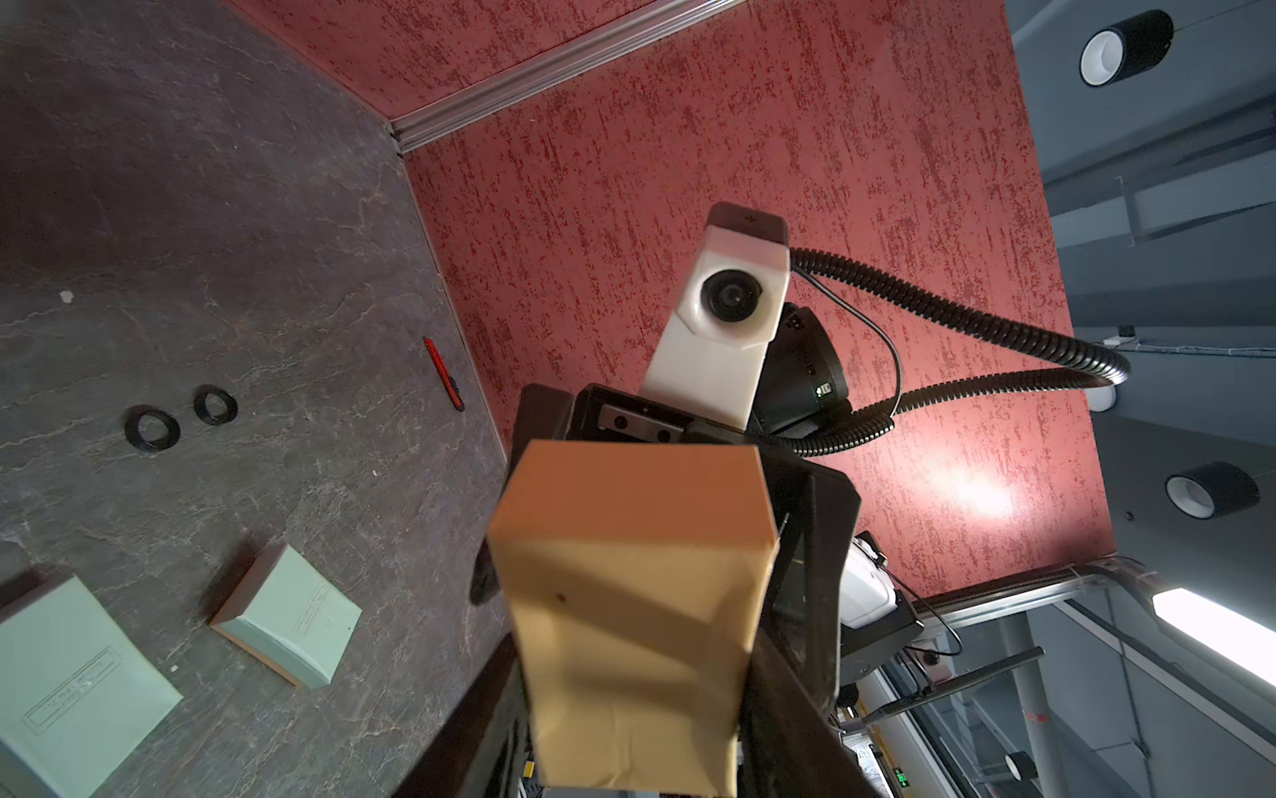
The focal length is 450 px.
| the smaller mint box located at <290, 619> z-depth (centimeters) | 28.8 |
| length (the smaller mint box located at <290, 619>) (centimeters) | 8.0 |
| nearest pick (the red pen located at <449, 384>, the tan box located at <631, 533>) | tan box |
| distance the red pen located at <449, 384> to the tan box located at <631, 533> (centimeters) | 59.6 |
